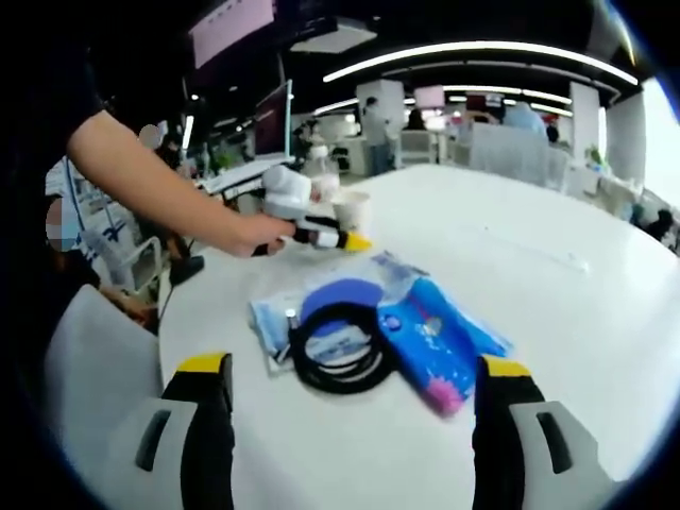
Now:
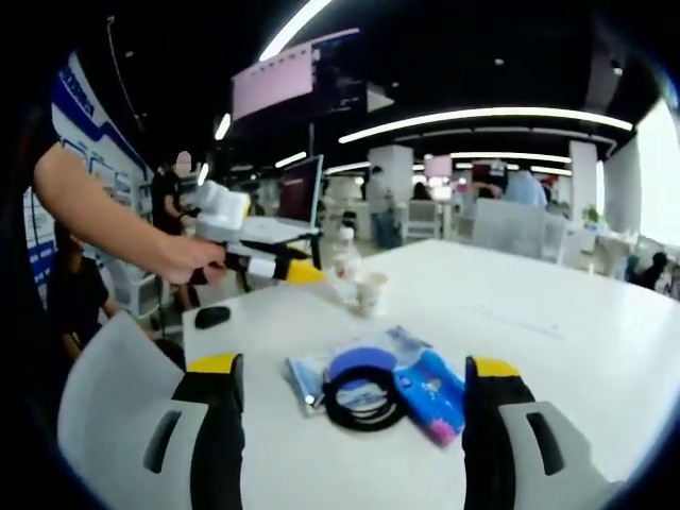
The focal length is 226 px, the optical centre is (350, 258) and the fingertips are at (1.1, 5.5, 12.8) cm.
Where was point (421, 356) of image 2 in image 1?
[413, 286]
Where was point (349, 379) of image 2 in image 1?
[322, 323]
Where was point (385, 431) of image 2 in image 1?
[369, 392]
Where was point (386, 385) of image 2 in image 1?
[369, 327]
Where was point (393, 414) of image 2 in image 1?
[379, 369]
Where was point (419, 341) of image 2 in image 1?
[410, 268]
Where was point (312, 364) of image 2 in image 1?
[280, 306]
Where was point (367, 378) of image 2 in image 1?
[345, 320]
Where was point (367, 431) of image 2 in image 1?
[345, 394]
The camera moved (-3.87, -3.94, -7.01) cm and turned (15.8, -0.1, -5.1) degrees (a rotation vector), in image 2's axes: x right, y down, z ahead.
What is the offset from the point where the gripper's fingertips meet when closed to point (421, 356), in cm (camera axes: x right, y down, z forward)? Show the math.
In image 1: (413, 286)
Lens distortion: small
With the camera's turn undone = (413, 286) rotated by (-15.8, 0.1, 5.1) degrees = (413, 359)
Shift in x = 413 - 421 = -8 px, too small to triangulate
Depth ~ 27.9 cm
Right of the camera ~ 9.8 cm
Down from the camera ~ 13.5 cm
From the fingertips = (right, down, depth) - fingertips = (9.8, 13.5, 27.9) - (1.1, 5.5, 12.8) = (8.7, 8.0, 15.1) cm
Between the fingers? no
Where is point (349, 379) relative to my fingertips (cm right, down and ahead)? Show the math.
In image 1: (322, 323)
Lens distortion: small
With the camera's turn undone = (322, 323) rotated by (-15.8, 0.1, 5.1) degrees = (309, 395)
Shift in x = 309 - 349 = -40 px
Pixels from centre = 309 - 350 = -41 px
Depth = (focal length * move right - pixels from centre * move ahead) / shift = (226 * (-3.87) - (-41) * (-7.01)) / (-40) = (-874.62 - 287.41) / (-40) = -1162.03 / (-40) = 29.1 cm
Right of the camera ~ -0.2 cm
Down from the camera ~ 17.4 cm
From the fingertips = (right, down, depth) - fingertips = (-0.2, 17.4, 29.1) - (1.1, 5.5, 12.8) = (-1.3, 11.9, 16.3) cm
Between the fingers? no
